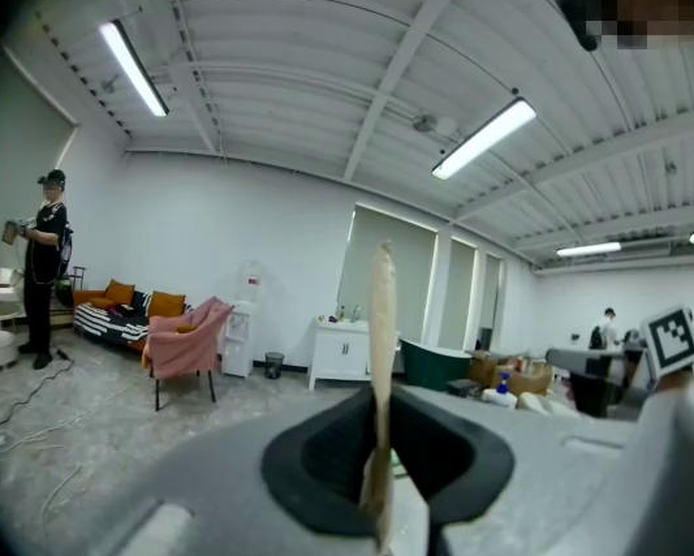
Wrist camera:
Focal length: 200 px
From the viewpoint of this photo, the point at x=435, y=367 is 205 centimetres away.
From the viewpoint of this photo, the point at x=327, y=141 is 201 centimetres away.
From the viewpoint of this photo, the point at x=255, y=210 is 237 centimetres away.
